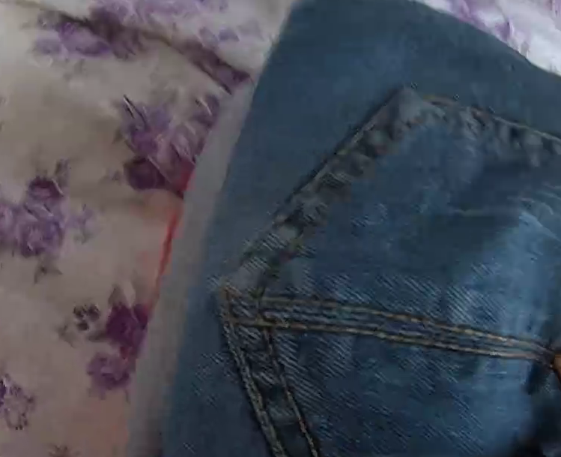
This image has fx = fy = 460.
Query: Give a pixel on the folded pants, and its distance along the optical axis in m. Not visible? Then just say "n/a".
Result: (426, 368), 0.092 meters
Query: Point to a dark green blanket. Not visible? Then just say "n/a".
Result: n/a
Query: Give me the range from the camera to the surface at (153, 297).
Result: 0.186 meters, roughly.
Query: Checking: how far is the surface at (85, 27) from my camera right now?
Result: I'd say 0.212 meters.
